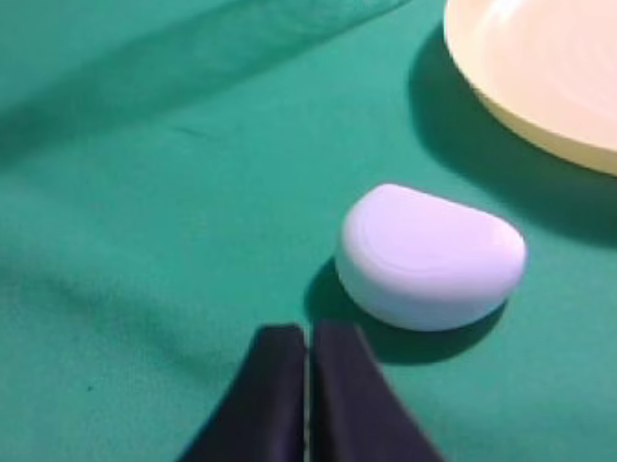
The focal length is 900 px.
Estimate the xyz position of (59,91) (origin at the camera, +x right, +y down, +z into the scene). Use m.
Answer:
(-0.121, -0.068, 0.437)

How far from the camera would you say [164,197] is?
0.364m

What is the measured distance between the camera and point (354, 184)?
34.5 centimetres

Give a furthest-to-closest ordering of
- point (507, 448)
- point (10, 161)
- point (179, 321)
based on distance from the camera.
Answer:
point (10, 161) > point (179, 321) > point (507, 448)

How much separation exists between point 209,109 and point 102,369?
13.5cm

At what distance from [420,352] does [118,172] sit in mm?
164

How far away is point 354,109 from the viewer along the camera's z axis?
1.233 feet

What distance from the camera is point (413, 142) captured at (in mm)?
353

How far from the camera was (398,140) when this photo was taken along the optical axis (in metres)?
0.356

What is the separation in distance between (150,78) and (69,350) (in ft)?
0.512

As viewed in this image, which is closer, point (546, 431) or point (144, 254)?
point (546, 431)

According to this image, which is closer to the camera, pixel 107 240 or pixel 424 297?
pixel 424 297

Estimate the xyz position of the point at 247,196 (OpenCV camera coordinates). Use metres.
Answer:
(-0.024, -0.014, 0.354)

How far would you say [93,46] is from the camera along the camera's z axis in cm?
45.8

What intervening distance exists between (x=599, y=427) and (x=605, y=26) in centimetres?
18.4

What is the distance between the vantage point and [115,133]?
0.402 m

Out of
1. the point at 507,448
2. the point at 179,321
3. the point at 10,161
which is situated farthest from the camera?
the point at 10,161

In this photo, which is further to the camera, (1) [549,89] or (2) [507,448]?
(1) [549,89]

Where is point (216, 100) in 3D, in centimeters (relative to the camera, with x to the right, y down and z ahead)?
(-4.1, -5.8, 40.1)

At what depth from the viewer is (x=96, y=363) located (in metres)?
0.313

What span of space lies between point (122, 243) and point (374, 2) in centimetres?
17.1

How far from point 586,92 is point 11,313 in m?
0.232

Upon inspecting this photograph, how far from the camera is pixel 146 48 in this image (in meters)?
0.445
